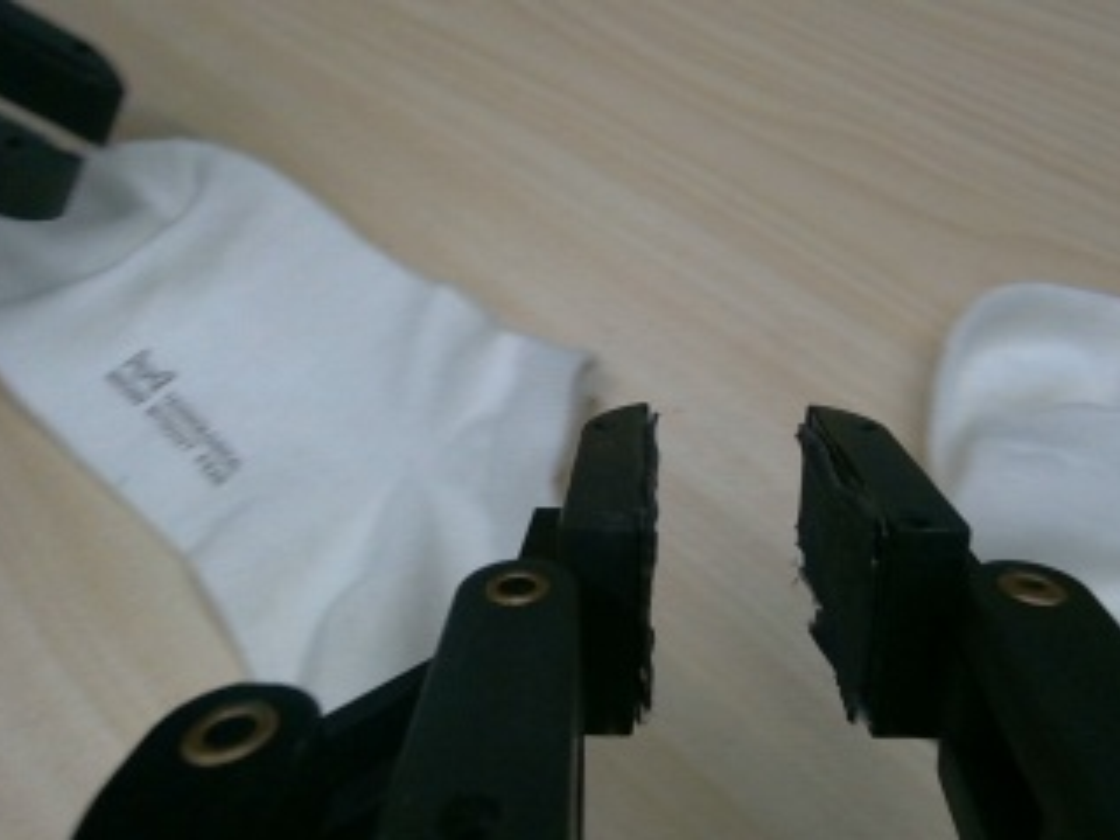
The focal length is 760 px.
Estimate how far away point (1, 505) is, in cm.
16.1
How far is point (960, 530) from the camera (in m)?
0.071
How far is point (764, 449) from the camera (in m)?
0.168
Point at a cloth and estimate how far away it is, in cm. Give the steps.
Position in the image: (281, 390)
Edge pixels: (165, 531), (345, 227)
Size in the image = sqrt((345 - 165)^2 + (531 - 227)^2) = 353 px
Physical size ≈ 8.5 cm
Depth = focal length * physical size / size in the image = 760 * 8.5 / 353 = 18.3 cm
